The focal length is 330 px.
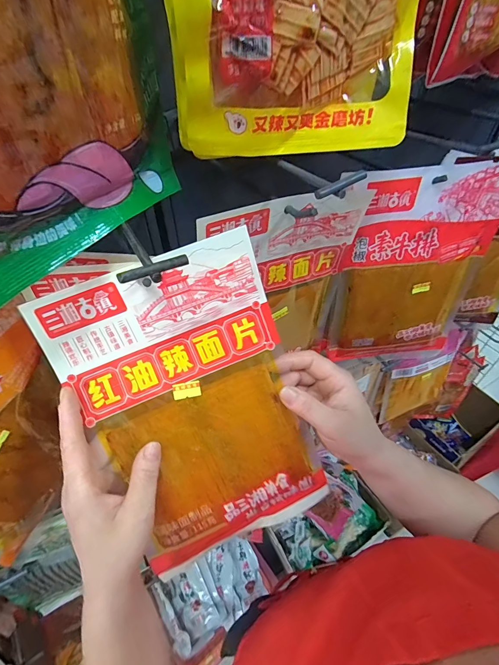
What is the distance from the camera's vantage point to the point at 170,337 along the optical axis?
0.899ft

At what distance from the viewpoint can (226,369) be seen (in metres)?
0.284

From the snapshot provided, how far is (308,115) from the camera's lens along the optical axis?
0.852ft

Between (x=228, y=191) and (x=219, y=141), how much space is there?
25.2 centimetres

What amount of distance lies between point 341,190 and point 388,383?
54.4cm

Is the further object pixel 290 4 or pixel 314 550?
pixel 314 550

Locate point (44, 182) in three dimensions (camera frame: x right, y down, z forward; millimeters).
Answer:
(-114, -84, 186)

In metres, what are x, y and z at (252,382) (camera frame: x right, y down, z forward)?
(0.002, 0.043, 0.287)

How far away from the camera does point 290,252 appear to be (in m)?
0.344

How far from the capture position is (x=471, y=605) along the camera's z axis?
21.8cm

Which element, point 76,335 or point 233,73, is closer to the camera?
point 233,73

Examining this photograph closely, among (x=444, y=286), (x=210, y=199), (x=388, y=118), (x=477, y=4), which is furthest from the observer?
(x=210, y=199)

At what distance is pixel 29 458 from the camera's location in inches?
12.48

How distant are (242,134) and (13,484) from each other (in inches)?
14.08

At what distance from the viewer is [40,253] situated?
202mm

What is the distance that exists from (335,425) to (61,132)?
283mm

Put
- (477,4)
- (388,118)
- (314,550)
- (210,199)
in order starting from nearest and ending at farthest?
(388,118) → (477,4) → (210,199) → (314,550)

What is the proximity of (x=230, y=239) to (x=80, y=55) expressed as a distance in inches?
5.24

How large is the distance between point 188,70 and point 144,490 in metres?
0.293

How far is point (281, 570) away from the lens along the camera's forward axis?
3.255ft

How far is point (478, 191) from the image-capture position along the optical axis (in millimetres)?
349

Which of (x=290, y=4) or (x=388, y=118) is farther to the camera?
(x=388, y=118)

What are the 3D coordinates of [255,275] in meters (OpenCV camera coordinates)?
(0.004, -0.046, 0.271)
